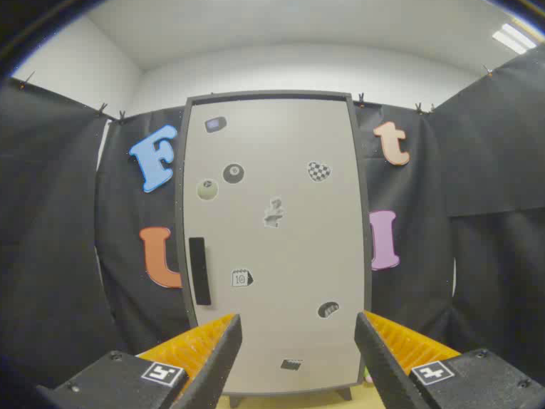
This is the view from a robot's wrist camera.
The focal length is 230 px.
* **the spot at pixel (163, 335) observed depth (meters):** 0.815
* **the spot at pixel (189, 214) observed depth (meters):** 0.471
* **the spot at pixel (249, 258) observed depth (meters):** 0.452
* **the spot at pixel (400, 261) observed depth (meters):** 0.942
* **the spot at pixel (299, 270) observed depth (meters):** 0.445
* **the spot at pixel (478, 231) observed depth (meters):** 0.711
